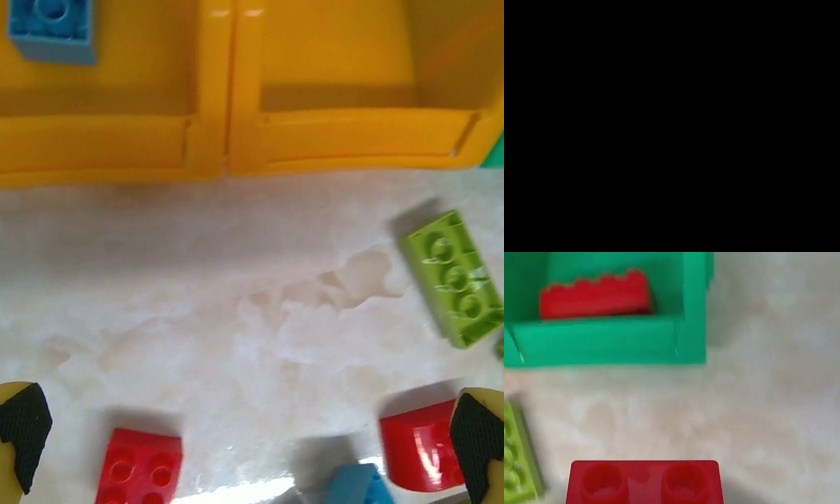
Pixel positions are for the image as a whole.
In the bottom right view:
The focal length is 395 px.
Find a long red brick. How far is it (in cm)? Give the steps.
Pixel: (594, 297)
Edge pixels: (540, 299), (650, 290)
Span in pixels = √((650 − 540)² + (299 − 290)²) = 110 px
True span ≈ 6.5 cm
Distance from the camera = focal length × true span / span in pixels = 395 × 6.5 / 110 = 23.3 cm
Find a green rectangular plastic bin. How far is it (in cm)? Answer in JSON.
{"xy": [691, 261], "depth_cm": 17.2}
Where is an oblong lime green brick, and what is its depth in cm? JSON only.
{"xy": [505, 453], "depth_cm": 24.7}
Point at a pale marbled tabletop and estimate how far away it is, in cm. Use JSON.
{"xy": [823, 370], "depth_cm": 22.1}
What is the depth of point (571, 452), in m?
0.247
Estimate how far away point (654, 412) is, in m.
0.239
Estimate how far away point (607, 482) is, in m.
0.087
